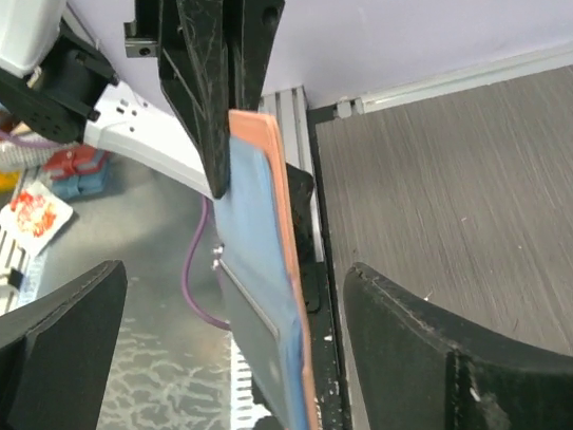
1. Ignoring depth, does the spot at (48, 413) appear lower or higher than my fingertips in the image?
The spot at (48, 413) is lower in the image.
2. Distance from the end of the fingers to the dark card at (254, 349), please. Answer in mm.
Distance is 96 millimetres.
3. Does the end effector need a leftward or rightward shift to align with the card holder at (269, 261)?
Right for the card holder at (269, 261).
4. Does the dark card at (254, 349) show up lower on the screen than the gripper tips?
Yes.
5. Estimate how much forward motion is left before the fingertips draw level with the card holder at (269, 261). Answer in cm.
1.9 centimetres in the pointing direction.
